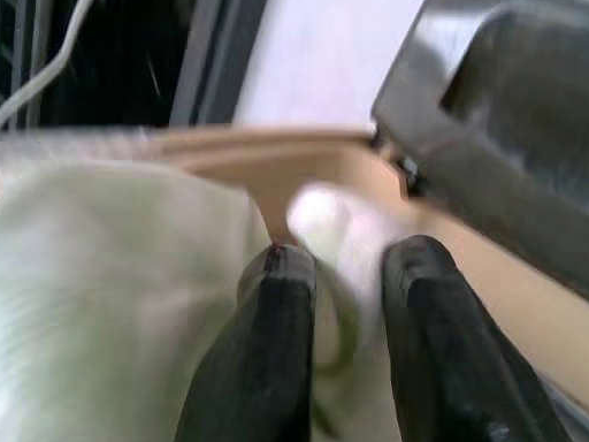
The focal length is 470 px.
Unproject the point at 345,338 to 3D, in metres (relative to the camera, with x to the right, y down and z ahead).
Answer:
(0.010, 0.023, 0.092)

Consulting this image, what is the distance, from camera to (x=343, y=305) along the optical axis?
0.300ft

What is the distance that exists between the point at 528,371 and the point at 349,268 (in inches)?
1.49

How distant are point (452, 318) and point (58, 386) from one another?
0.06m

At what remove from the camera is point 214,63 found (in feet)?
2.56

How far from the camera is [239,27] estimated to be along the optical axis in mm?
750

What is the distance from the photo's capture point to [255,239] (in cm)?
11.1

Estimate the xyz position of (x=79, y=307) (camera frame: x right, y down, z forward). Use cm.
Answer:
(-3.3, 1.4, 7.4)

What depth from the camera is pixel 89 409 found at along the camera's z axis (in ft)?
0.22

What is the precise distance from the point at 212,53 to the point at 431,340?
2.593 feet

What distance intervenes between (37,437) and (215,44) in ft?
2.57

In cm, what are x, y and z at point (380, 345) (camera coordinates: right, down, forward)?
(1.6, 2.4, 8.8)

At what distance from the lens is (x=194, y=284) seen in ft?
0.31

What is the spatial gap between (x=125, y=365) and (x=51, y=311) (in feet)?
0.05

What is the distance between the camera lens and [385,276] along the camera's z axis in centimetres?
8.5

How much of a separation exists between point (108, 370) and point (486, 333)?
56mm

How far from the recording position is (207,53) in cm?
78.4

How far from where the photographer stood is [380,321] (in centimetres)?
8.8
